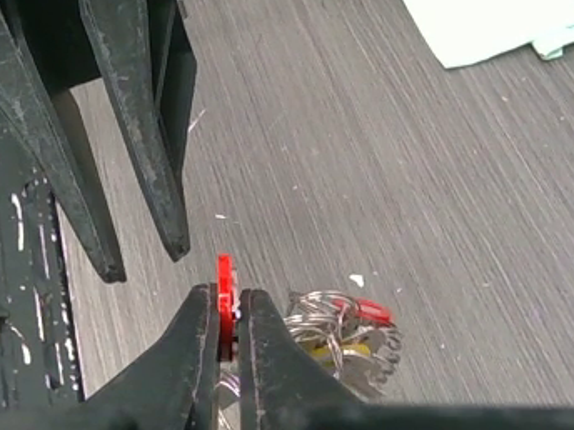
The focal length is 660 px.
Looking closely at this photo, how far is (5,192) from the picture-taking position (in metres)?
0.484

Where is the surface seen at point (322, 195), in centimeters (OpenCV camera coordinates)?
(2.5, -1.3, 47.0)

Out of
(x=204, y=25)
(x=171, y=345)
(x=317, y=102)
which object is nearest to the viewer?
(x=171, y=345)

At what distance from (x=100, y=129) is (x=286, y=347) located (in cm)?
43.7

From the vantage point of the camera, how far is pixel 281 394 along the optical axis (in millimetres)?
85

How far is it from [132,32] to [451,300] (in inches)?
12.53

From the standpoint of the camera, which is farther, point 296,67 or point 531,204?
point 296,67

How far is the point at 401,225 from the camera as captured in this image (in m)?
0.456

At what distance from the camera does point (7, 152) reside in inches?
19.70

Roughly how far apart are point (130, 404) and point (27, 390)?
0.373m

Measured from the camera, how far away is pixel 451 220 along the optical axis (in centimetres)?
45.5

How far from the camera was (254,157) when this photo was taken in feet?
1.604

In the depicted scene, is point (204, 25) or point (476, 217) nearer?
point (476, 217)

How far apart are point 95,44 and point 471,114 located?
1.256 feet

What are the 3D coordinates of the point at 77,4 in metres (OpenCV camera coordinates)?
(-0.062, -0.063, 0.192)

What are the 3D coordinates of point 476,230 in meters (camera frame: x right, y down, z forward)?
(0.127, 0.011, 0.451)

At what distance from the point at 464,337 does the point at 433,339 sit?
19mm

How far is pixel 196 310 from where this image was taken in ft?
0.405

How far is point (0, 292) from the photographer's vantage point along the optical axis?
1.460 feet

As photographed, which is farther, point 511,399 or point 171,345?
point 511,399

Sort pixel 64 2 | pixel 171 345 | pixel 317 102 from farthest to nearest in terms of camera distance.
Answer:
1. pixel 317 102
2. pixel 64 2
3. pixel 171 345

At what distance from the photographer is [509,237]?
0.448m

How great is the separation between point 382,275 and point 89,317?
0.652 ft
